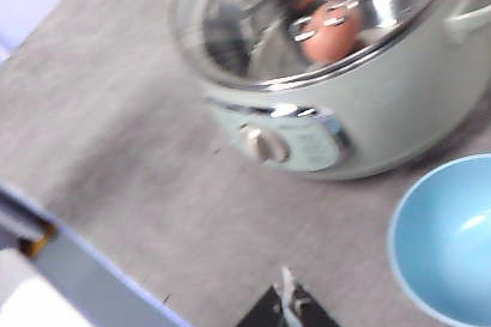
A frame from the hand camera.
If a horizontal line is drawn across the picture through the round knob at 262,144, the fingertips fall below it.
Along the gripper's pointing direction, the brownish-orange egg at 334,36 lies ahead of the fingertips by 34.0 centimeters.
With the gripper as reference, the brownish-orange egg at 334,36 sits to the right.
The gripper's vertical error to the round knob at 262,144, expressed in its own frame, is 3.7 centimeters down.
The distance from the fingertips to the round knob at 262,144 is 27.1 centimeters.
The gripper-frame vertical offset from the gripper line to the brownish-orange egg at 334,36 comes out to 3.3 centimeters up.
